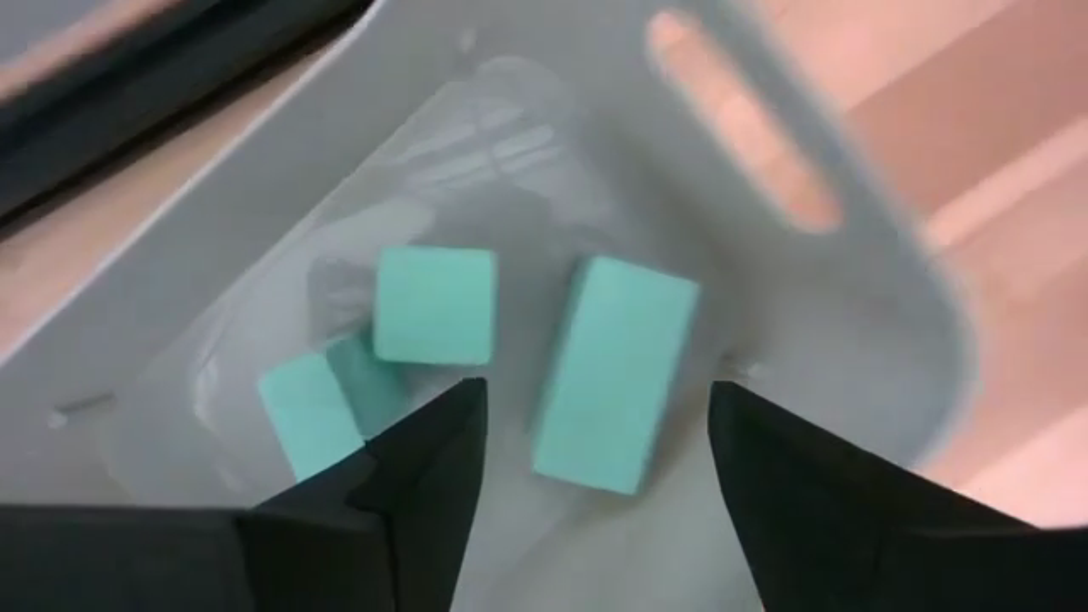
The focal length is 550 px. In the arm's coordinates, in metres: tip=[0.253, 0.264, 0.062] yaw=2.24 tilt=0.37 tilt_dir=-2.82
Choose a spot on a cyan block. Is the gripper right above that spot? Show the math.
Cyan block: at (633, 303)
Spot straight below the gripper: (583, 394)
Error right in the image ≈ 0.010 m
Error up in the image ≈ 0.021 m
Image right, in the arm's axes = (cos(yaw), sin(yaw)) = (cos(2.24), sin(2.24)) = (-0.620, 0.784)
Image up, in the arm's axes = (-sin(yaw), cos(yaw)) = (-0.784, -0.620)
Move = error right × image right + error up × image up = 0.010 × (-0.620, 0.784) + 0.021 × (-0.784, -0.620) = (-0.023, -0.005) m
Goal = tip + move = (0.253, 0.264) + (-0.023, -0.005) = (0.230, 0.259) m
Length of the move = √((-0.023)² + (-0.005)²) = 0.024 m
Lined up (within 0.02 m)? 0.024 ≥ 0.02, so no
